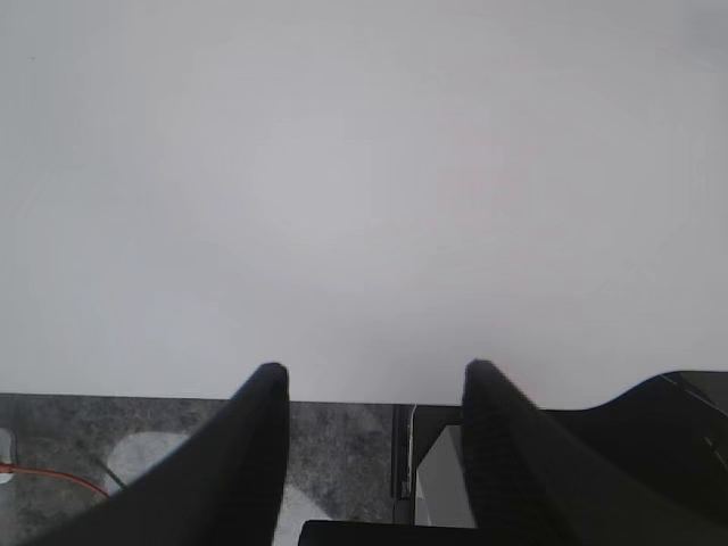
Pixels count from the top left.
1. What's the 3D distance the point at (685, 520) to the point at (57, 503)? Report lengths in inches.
52.2 inches
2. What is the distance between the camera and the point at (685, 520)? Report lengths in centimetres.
6.5 centimetres
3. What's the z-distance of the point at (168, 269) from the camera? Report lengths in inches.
13.0 inches
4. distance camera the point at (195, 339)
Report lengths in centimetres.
32.9 centimetres
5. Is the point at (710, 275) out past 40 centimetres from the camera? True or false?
false
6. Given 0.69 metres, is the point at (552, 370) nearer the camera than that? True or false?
true
